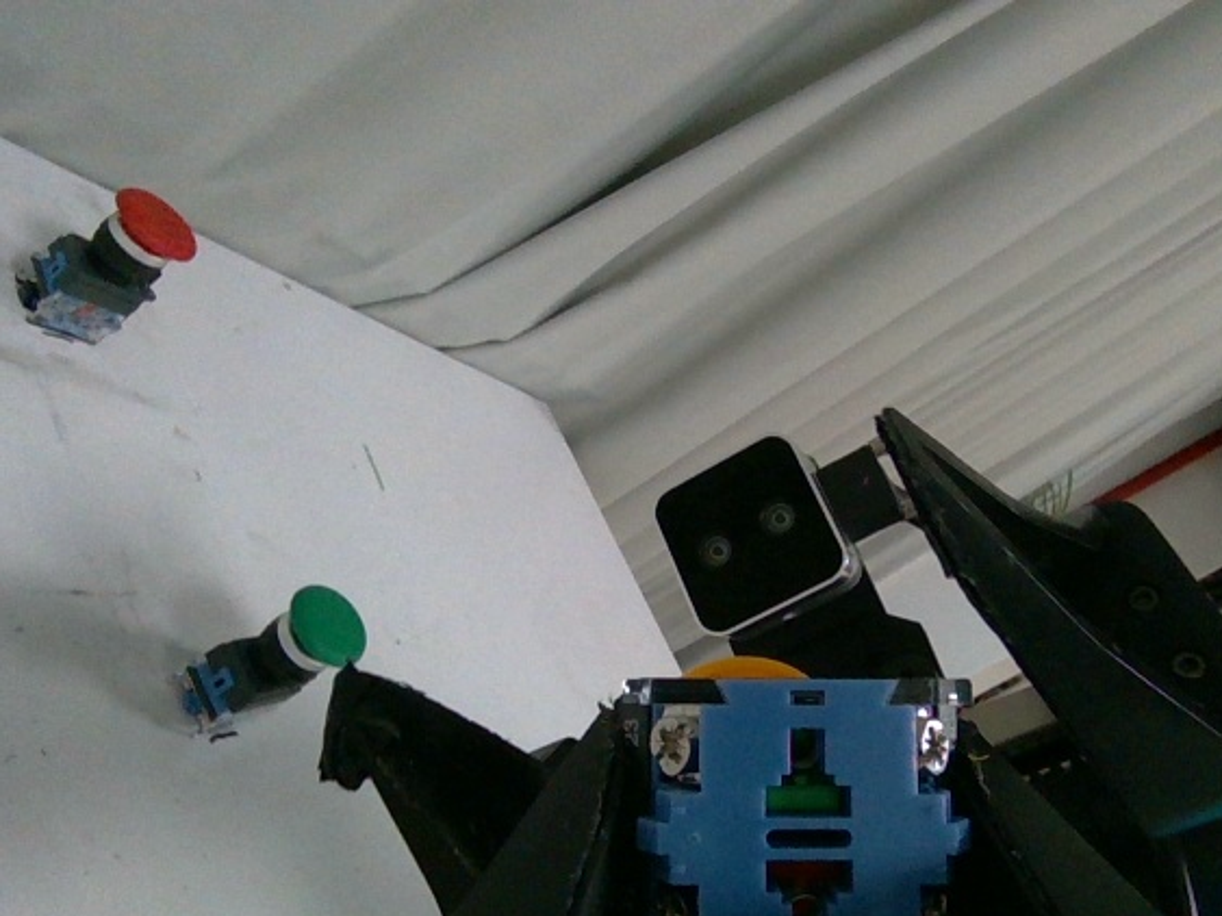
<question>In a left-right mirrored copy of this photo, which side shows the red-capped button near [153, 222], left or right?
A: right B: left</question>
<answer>A: right</answer>
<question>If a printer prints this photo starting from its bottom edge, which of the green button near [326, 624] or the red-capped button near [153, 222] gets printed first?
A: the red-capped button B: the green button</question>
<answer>B: the green button</answer>
